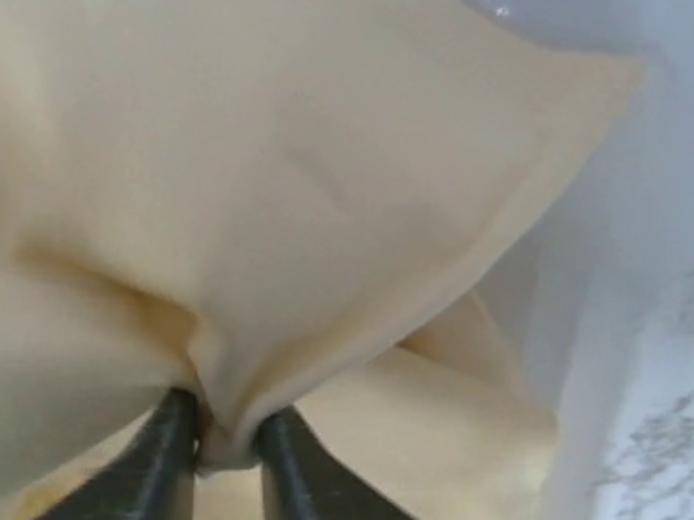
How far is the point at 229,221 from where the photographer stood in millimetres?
138

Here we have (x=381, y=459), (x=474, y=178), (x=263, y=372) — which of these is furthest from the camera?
(x=381, y=459)

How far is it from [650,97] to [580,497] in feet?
0.306

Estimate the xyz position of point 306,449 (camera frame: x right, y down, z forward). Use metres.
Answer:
(-0.006, 0.028, 0.110)

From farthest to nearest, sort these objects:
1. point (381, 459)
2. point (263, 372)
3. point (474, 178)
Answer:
point (381, 459) > point (474, 178) > point (263, 372)

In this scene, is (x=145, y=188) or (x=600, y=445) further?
(x=600, y=445)

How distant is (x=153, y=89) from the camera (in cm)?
14.4

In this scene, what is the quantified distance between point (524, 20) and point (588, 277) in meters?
0.056

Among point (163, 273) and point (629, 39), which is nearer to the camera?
point (163, 273)

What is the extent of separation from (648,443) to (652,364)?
0.062 feet

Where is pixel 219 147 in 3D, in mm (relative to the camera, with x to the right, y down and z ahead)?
(-24, -21, 143)

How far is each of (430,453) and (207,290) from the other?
7.2cm

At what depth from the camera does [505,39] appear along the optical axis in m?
0.163

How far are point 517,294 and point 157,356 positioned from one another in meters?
0.086

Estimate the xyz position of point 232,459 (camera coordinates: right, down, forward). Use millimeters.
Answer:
(-21, 36, 133)

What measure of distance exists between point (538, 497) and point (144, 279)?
0.112 m

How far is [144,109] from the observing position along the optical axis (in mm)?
142

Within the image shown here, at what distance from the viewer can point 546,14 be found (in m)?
0.162

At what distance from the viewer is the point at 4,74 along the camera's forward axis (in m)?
0.141

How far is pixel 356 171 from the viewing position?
5.84 inches

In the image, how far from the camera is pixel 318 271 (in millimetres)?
140

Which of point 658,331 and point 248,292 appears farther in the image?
point 658,331

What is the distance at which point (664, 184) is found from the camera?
16.0 cm
